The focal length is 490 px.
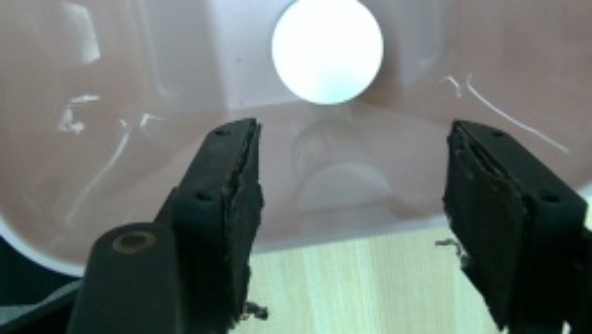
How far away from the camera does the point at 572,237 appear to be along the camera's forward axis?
6.9 cm

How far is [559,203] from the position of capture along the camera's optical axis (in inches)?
2.68

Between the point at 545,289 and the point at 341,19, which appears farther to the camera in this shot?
the point at 341,19

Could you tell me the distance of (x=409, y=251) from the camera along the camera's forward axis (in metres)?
0.27

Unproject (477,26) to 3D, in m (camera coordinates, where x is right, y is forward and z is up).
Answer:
(0.079, 0.207, 0.061)

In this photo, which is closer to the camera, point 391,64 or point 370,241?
point 391,64

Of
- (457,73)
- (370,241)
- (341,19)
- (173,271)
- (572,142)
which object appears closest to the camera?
(173,271)

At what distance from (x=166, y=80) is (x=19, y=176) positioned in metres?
0.11

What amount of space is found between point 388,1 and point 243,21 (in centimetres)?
6.8

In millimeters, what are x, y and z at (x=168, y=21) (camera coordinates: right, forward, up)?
(-58, 223, 67)

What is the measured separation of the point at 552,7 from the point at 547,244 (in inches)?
4.05

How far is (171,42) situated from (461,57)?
0.14 metres

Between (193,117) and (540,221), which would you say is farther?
(193,117)

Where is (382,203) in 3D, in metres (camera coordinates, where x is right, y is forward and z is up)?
(0.024, 0.137, -0.010)

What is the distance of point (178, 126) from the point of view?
0.23 meters

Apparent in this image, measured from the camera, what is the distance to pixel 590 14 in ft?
0.41

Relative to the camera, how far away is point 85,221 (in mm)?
136

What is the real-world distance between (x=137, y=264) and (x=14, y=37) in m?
0.11

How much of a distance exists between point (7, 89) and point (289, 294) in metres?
0.19

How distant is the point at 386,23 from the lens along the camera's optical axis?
0.23 metres

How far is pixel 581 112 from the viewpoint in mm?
130

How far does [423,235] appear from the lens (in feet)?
0.88

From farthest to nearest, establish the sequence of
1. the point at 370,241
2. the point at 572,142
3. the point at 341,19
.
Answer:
the point at 370,241 > the point at 341,19 > the point at 572,142
